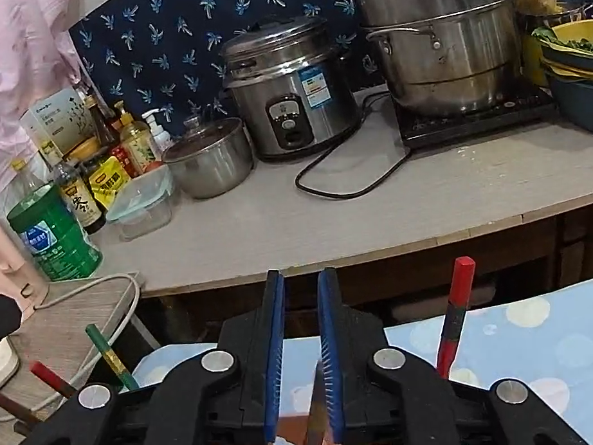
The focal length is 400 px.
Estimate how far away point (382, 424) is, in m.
0.064
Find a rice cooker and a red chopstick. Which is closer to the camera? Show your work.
Rice cooker: at (287, 85), depth: about 72.4 cm
Red chopstick: at (462, 280), depth: about 15.2 cm
Depths: 15.2 < 72.4
Answer: red chopstick
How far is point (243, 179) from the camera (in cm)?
82.3
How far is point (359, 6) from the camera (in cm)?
63.1
